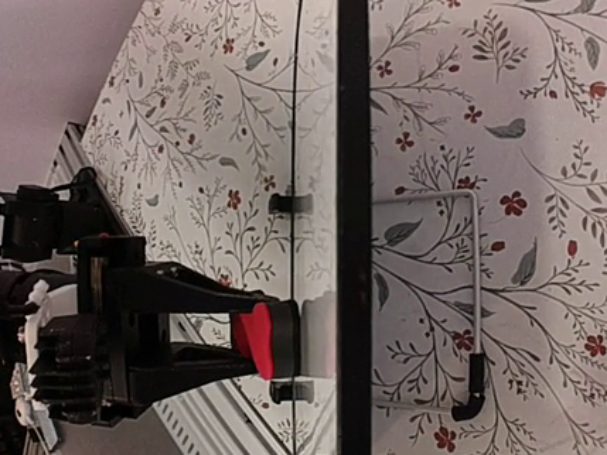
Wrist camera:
Prompt: Pixel (79, 84) closer than pixel (275, 293)? Yes or no?
Response: No.

Prompt: Camera distance of pixel (528, 287)? Answer in a sentence.
Response: The distance from the camera to pixel (528, 287) comes out to 27.8cm.

Prompt: I'd like the distance from the camera to pixel (394, 211). Answer in a sentence.
Response: The distance from the camera to pixel (394, 211) comes out to 34.2cm.

Prompt: I'm trying to figure out if pixel (470, 68) or pixel (580, 366) is closer to the camera. Which? Answer in a sentence.
Response: Between pixel (470, 68) and pixel (580, 366), the lens is nearest to pixel (580, 366).

Prompt: How far off is pixel (565, 406) from whoever took this picture? Answer in a sentence.
Response: Measured from the camera, pixel (565, 406) is 25.5cm away.

Prompt: How far is pixel (275, 293) away from pixel (528, 287)? Answer in a sentence.
Response: Taking depth into account, pixel (275, 293) and pixel (528, 287) are 21.1cm apart.

